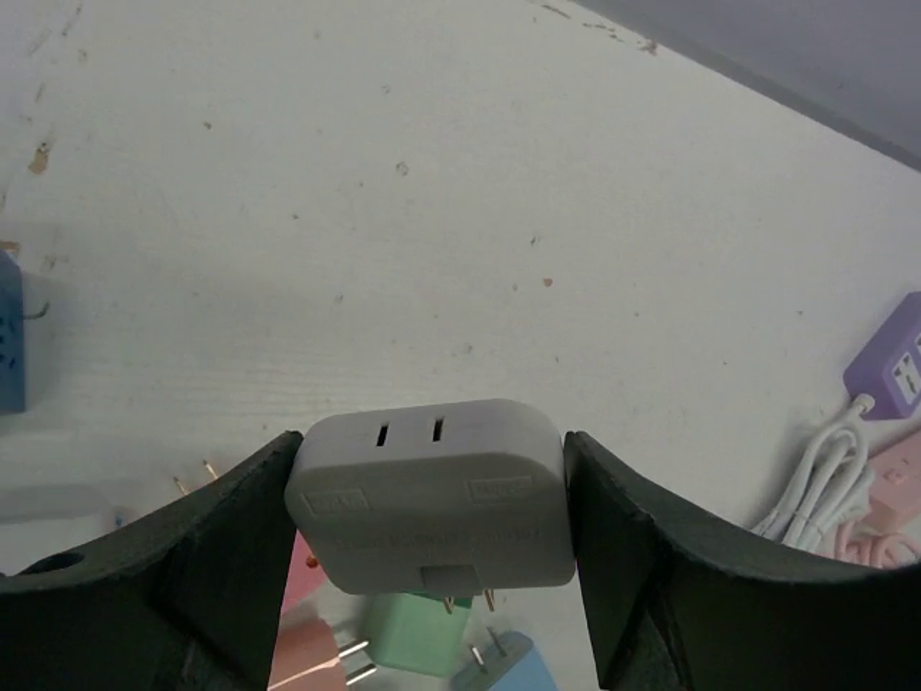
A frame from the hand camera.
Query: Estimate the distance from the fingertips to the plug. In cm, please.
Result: Approximately 2.8 cm.
